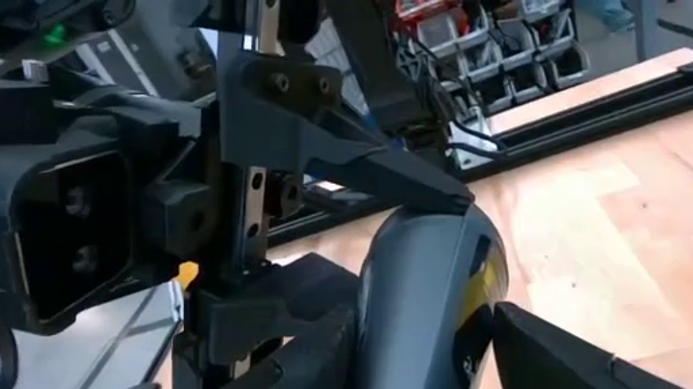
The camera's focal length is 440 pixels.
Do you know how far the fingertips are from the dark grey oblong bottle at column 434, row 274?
1.2 cm.

